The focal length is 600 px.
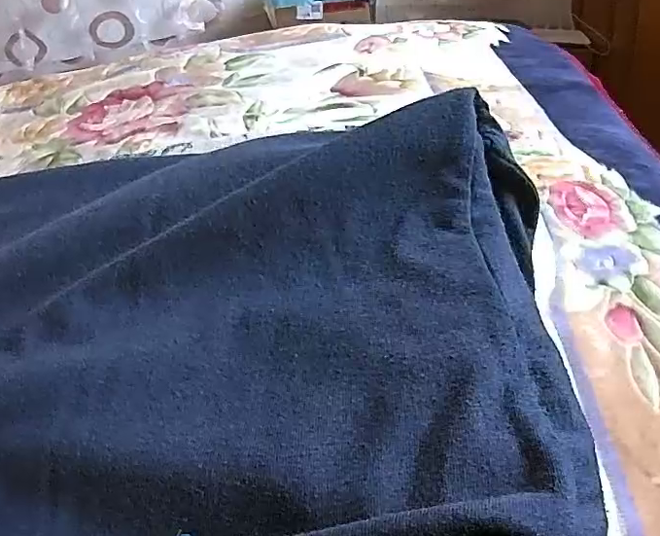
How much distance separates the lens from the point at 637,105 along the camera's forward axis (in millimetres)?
1597

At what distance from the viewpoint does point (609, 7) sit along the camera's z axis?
1634 millimetres

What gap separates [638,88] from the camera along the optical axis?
5.152 ft

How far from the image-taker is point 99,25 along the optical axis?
1.902 metres

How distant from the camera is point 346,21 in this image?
1.784m
